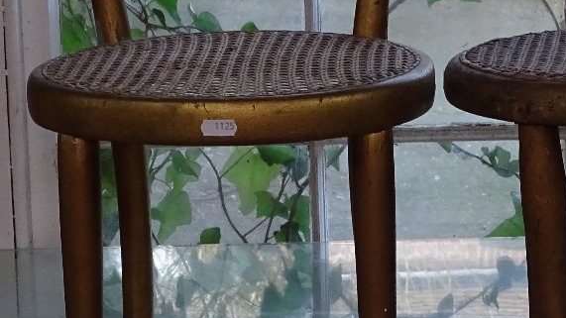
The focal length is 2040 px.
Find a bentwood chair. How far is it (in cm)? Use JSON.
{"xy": [230, 63], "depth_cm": 148.3}
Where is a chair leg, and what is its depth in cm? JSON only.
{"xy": [378, 309], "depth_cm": 148.0}
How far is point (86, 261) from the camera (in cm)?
146.7
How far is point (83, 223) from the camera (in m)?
1.464
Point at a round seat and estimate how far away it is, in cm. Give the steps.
Pixel: (233, 87)
Opposite edges: (28, 96), (432, 81)
Span in pixels = sqrt((432 - 28)**2 + (96 - 81)**2) = 404 px
Physical span ~ 28.2 cm
Depth = focal length * physical span / span in pixels = 2040 * 28.2 / 404 = 142.4 cm
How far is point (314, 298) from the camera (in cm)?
192.3
